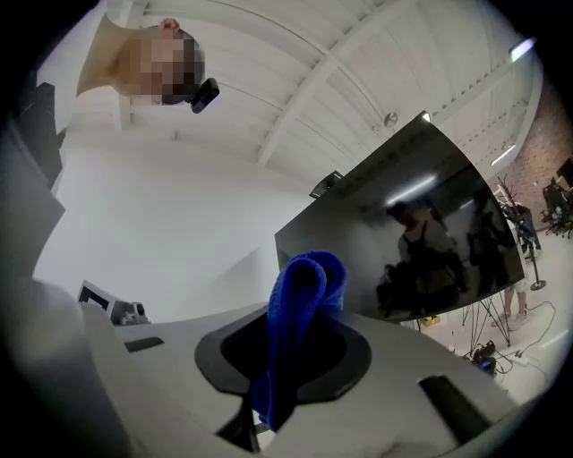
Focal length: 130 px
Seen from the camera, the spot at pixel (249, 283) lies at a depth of 1.03m.
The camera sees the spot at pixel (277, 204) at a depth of 1.61m.
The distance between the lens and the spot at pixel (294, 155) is 1.84m.
